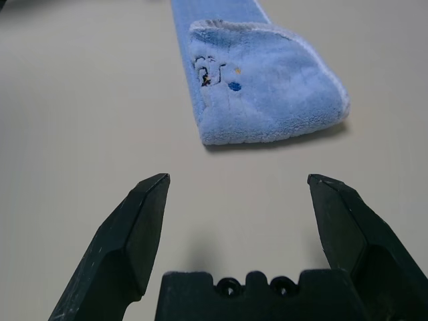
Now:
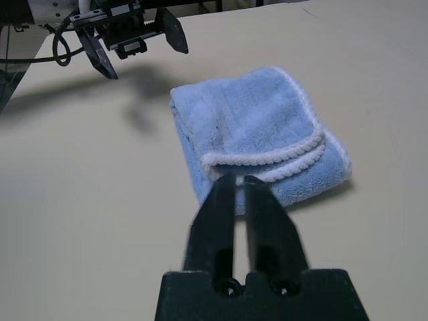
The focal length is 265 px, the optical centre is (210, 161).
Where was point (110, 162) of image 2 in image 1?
[111, 82]
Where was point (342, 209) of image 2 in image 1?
[333, 146]
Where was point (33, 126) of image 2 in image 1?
[29, 40]
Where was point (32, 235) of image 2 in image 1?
[35, 142]
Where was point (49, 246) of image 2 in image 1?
[52, 153]
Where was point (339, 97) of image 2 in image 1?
[348, 43]
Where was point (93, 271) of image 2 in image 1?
[95, 177]
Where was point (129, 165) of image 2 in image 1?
[130, 87]
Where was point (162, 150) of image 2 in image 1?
[165, 76]
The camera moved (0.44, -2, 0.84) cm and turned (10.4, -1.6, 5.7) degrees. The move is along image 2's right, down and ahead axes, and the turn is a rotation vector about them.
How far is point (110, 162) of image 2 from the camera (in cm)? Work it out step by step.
Match in image 1: (111, 82)
Lens distortion: small
Without the rotation = (111, 82) rotated by (-10.4, 1.6, -5.7) degrees = (118, 142)
Disparity in y = 142 - 162 = -20 px
Pixels from centre = 142 - 161 = -19 px
Depth = (focal length · move down - pixels from centre · move ahead) / disparity = (265 · (-2) - (-19) · 0.84) / (-20) = (-530 - (-15.96)) / (-20) = -514.04 / (-20) = 25.7 cm
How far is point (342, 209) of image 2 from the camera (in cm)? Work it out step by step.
Match in image 1: (333, 146)
Lens distortion: small
Without the rotation = (333, 146) rotated by (-10.4, 1.6, -5.7) degrees = (343, 182)
Disparity in y = 182 - 209 = -27 px
Pixels from centre = 182 - 161 = 21 px
Depth = (focal length · move down - pixels from centre · move ahead) / disparity = (265 · (-2) - 21 · 0.84) / (-27) = (-530 - 17.64) / (-27) = -547.64 / (-27) = 20.3 cm
